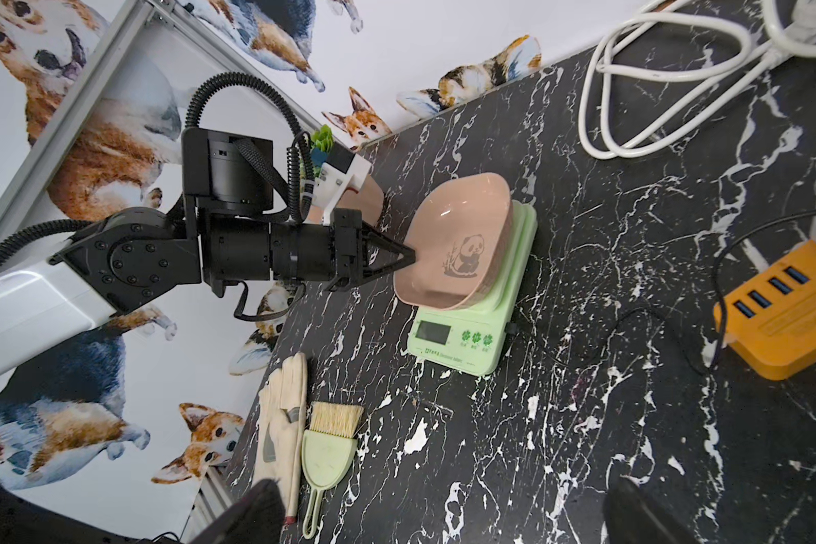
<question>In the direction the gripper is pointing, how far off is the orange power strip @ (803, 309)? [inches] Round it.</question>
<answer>5 in.</answer>
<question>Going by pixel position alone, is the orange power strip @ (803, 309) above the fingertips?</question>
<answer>Yes.</answer>
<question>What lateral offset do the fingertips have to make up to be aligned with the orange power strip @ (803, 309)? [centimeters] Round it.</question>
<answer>Right 21 cm.</answer>
